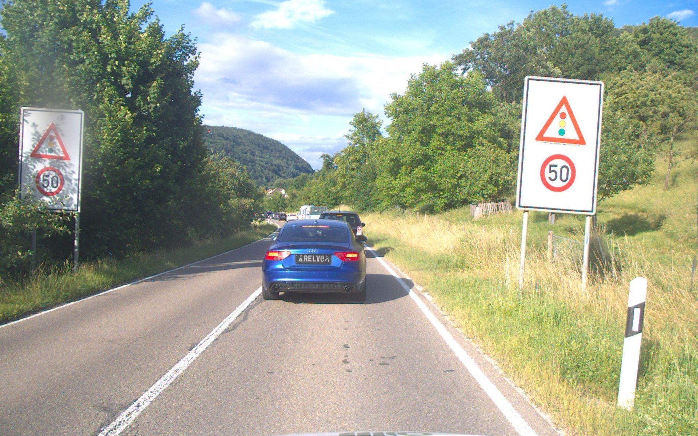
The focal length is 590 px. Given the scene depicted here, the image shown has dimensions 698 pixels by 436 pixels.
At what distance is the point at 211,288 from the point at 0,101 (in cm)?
747

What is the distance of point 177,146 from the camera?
19049 millimetres

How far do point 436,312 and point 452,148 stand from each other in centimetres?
3815

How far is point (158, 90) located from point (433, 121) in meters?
30.6

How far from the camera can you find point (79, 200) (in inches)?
477

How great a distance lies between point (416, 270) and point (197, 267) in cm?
607

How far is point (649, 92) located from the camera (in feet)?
166

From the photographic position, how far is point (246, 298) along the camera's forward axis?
10.4 m

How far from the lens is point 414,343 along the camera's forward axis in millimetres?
7037

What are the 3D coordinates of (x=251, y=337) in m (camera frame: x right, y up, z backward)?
(-1.26, -1.43, -7.15)

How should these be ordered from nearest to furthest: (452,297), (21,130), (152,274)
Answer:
(452,297) < (21,130) < (152,274)

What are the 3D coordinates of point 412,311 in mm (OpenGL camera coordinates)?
(920, -1461, -9280)

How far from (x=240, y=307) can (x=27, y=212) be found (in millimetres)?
4710

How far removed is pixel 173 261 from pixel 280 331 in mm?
10087

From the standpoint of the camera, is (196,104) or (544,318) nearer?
(544,318)

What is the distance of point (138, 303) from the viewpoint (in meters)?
9.70

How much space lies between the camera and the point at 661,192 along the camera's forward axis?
31.0 metres

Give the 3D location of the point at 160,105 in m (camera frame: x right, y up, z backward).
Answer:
(-5.89, 3.13, -17.78)

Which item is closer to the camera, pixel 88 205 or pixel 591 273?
pixel 591 273

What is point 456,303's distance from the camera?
31.4ft

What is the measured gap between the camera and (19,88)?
1446 centimetres

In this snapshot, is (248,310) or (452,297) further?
(452,297)

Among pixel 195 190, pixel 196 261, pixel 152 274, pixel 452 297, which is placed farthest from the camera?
pixel 195 190
